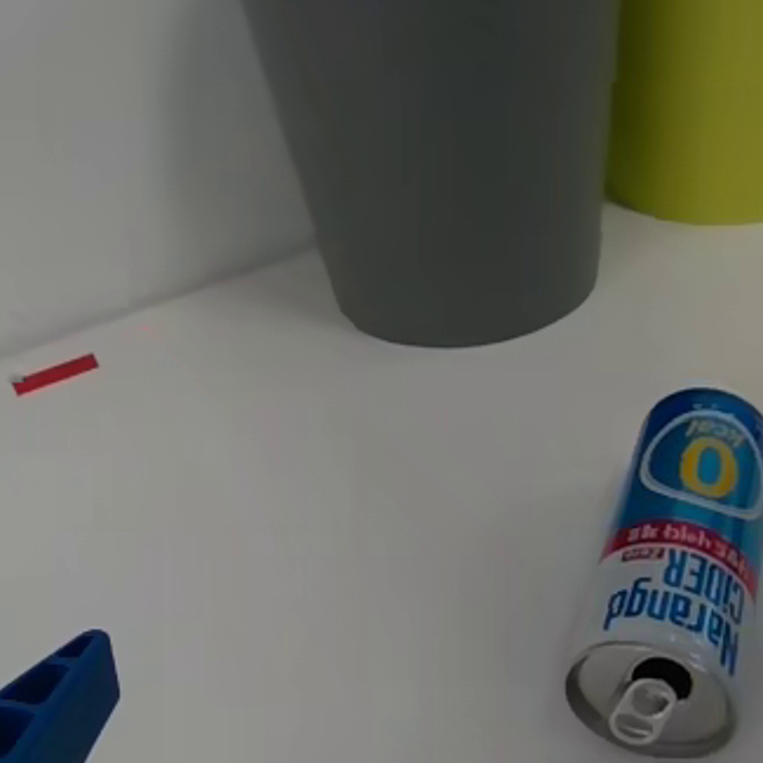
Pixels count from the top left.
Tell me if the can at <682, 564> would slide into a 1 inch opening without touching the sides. No.
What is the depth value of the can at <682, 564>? The camera is separated from the can at <682, 564> by 11.1 inches.
